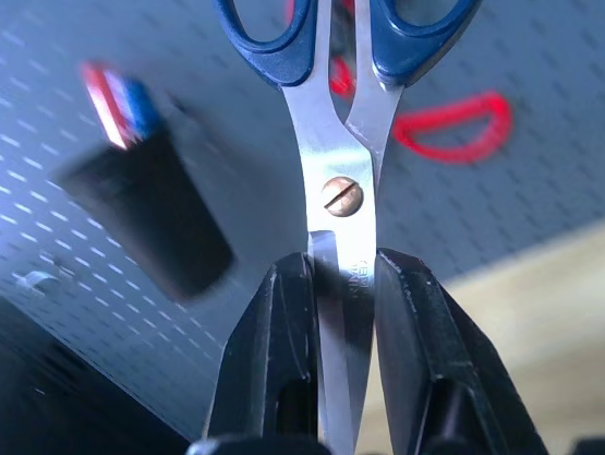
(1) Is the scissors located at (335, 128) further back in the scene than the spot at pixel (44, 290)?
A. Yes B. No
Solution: B.
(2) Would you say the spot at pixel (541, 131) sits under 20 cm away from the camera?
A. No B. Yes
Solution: A.
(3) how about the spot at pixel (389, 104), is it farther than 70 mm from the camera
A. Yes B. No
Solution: A.
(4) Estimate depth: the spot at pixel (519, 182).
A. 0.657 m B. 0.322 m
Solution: B.
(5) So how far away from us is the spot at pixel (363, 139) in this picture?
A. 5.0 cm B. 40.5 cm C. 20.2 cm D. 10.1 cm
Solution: D.
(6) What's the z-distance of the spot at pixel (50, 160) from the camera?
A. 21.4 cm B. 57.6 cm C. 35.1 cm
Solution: C.
